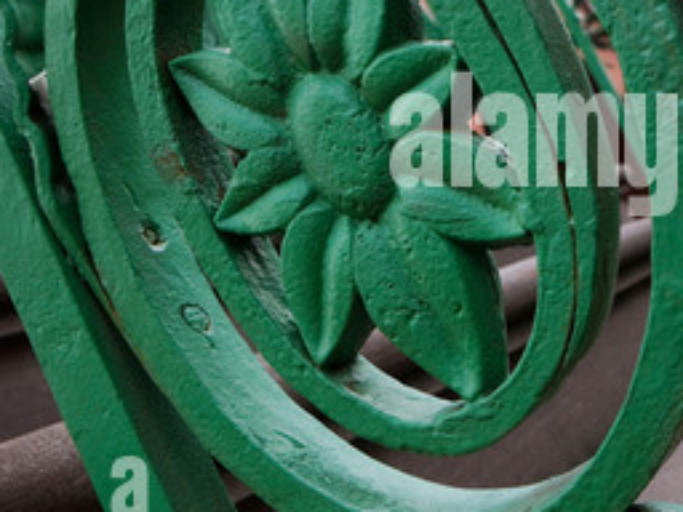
**Question:** Give me the width of the flower petal at 433,302, please. Give it in centimeters. Number only.
**Answer:** 2.9

**Question:** Compute the norm of the vector from the flower ornament at 342,150 to the flower petal at 433,302. Give it in centimeters. Number only.
**Answer:** 4.0

**Question:** How far from the camera would you say the flower ornament is (centimeters)? Number only.
**Answer:** 34.4

**Question:** What's the depth to the iron scroll spiral at 252,145 (centimeters)? Number only.
**Answer:** 36.2

